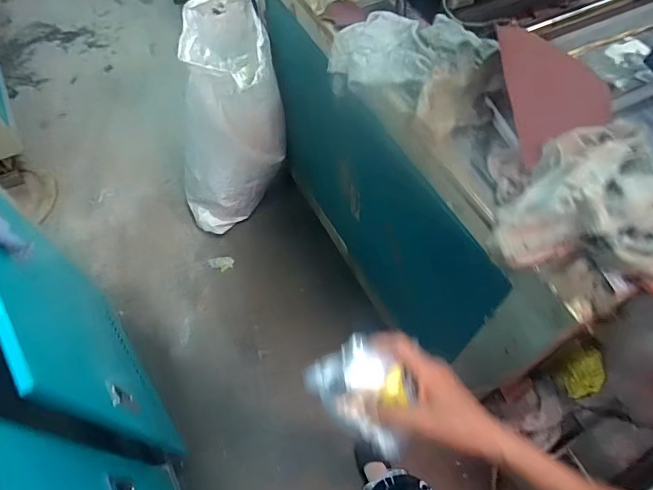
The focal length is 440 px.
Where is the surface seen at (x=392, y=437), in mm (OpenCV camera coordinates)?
(66, 194, 432)

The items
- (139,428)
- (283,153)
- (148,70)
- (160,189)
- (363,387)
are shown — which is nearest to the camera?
(363,387)

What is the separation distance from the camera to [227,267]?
165.0 cm

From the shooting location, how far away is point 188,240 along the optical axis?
1.712m

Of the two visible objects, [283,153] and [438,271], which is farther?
[283,153]

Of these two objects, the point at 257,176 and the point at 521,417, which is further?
the point at 257,176

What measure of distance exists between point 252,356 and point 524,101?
3.744 feet

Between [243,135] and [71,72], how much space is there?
1346mm

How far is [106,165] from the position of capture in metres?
1.915

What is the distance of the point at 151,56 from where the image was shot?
87.77 inches

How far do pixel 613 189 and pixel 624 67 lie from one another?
0.514 m

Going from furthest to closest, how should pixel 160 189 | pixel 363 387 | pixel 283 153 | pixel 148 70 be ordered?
1. pixel 148 70
2. pixel 160 189
3. pixel 283 153
4. pixel 363 387

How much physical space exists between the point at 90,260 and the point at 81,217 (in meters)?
0.218

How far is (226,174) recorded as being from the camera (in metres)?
1.530

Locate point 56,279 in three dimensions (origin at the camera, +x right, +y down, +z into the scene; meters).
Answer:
(-0.647, 0.086, 1.063)

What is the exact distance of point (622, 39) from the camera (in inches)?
38.06

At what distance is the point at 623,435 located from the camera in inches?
47.61

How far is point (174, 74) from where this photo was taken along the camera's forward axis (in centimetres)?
214.7

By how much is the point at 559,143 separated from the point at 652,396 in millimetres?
430

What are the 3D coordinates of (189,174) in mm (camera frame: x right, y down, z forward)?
(-492, -248, 1615)

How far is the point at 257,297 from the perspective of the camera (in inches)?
62.88

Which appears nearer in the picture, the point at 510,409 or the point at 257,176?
the point at 510,409

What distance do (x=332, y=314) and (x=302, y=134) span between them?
0.607m
